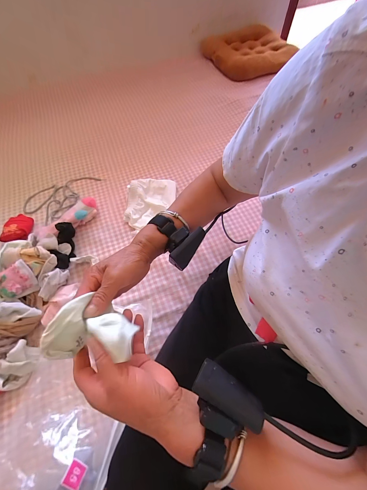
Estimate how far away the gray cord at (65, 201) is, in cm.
73.4
